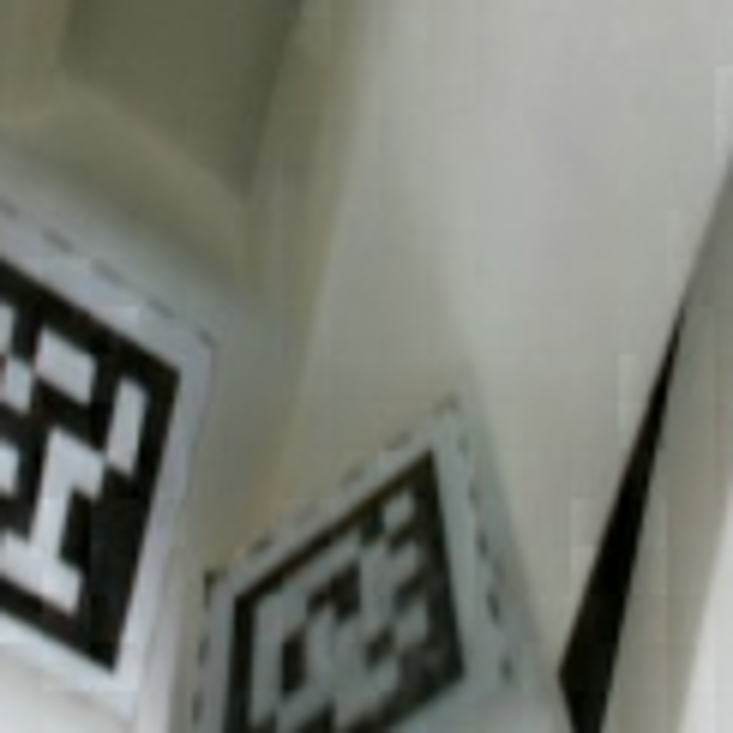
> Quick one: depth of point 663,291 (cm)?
8.9
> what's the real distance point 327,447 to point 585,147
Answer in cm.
2.9
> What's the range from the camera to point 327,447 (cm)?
9.1
